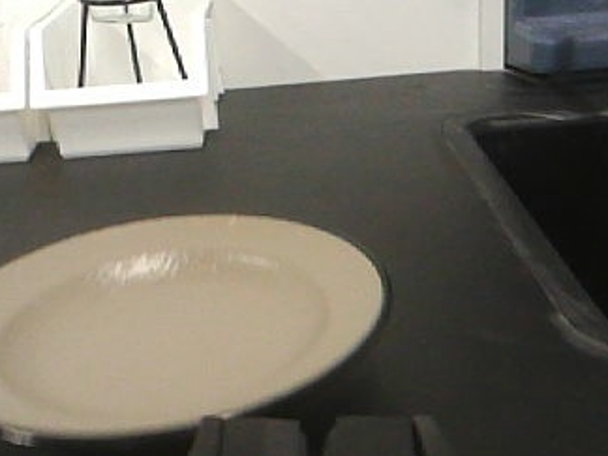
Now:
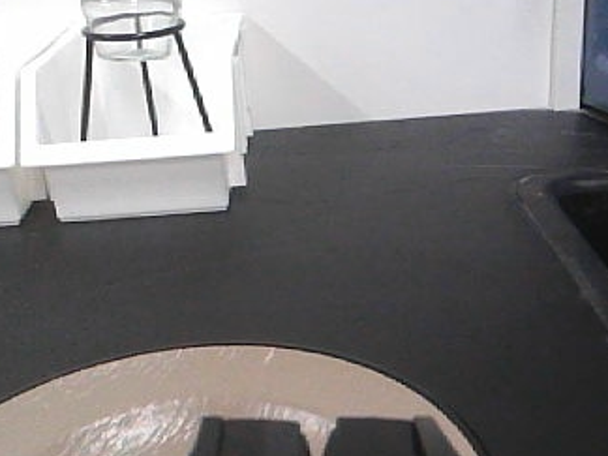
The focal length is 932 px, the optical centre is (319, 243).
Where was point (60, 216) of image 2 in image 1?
[63, 153]
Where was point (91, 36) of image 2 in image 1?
[85, 2]
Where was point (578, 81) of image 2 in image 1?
[502, 45]
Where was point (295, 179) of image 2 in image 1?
[259, 124]
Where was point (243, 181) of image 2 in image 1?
[215, 125]
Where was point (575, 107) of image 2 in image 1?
[500, 68]
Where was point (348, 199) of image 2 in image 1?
[302, 138]
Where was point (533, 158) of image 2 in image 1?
[459, 105]
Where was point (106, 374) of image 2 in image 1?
[111, 234]
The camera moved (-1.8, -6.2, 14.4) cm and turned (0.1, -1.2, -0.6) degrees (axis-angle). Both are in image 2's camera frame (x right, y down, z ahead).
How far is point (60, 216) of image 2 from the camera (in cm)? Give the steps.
In image 1: (63, 153)
Lens distortion: small
Corrected for the turn = (63, 153) rotated by (-0.1, 1.2, 0.6) degrees = (85, 153)
Shift in y = 153 - 216 = -63 px
Pixels from centre = 153 - 243 = -90 px
Depth = (focal length × move down - pixels from centre × move ahead) / shift = (932 × (-6.2) - (-90) × 14.4) / (-63) = (-5778.4 - (-1296)) / (-63) = -4482.4 / (-63) = 71.1 cm
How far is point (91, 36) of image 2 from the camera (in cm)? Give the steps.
In image 1: (85, 2)
Lens distortion: small
Corrected for the turn = (85, 2) rotated by (-0.1, 1.2, 0.6) degrees = (108, 3)
Shift in y = 3 - 36 = -33 px
Pixels from centre = 3 - 243 = -240 px
Depth = (focal length × move down - pixels from centre × move ahead) / shift = (932 × (-6.2) - (-240) × 14.4) / (-33) = (-5778.4 - (-3456)) / (-33) = -2322.4 / (-33) = 70.4 cm
